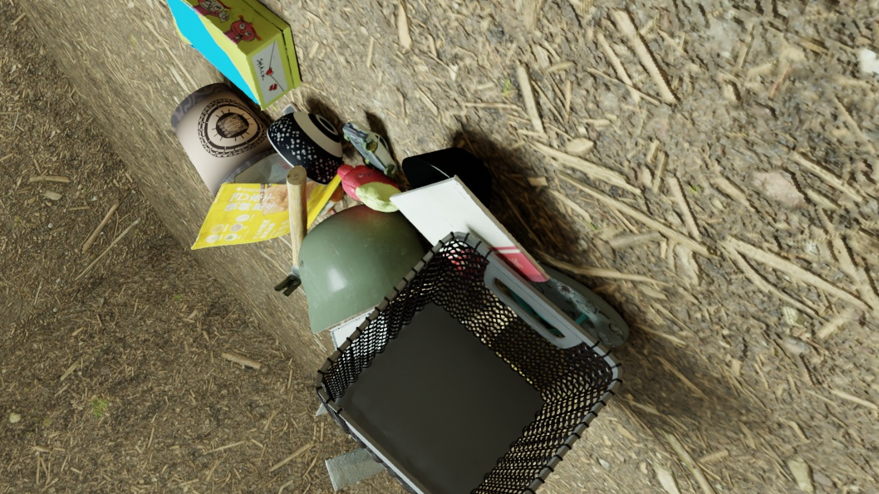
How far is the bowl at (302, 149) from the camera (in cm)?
112.2
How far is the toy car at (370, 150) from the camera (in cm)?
102.9
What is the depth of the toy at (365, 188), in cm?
108.0
